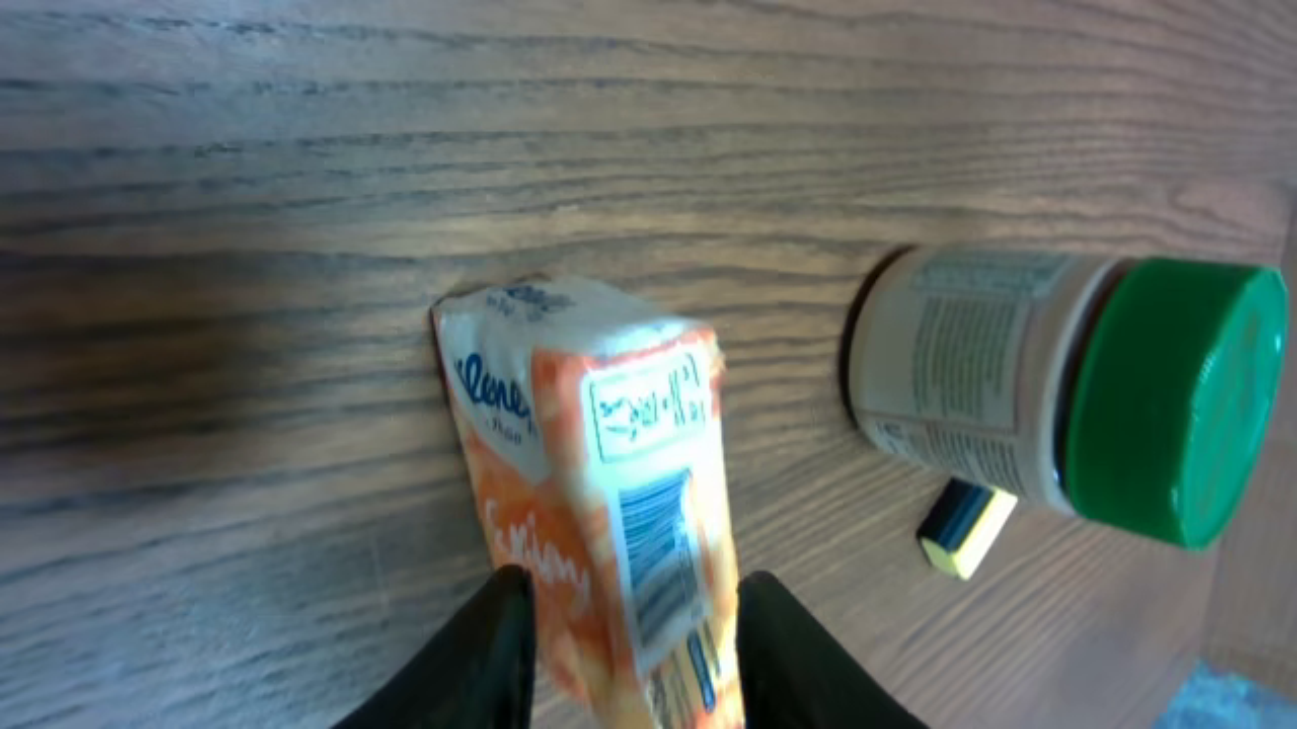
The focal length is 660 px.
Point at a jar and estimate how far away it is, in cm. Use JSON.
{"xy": [1060, 375], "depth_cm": 14.6}
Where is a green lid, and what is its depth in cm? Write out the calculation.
Position in the image: (1178, 377)
Endpoints: (1136, 531), (1209, 263)
Span in pixels = sqrt((1209 - 1136)^2 + (531 - 263)^2) = 278 px
Physical span: about 6.0 cm
Depth = focal length * physical span / span in pixels = 660 * 6.0 / 278 = 14.2 cm
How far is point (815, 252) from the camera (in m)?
0.178
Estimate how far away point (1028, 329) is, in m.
0.153
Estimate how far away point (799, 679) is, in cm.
6.4
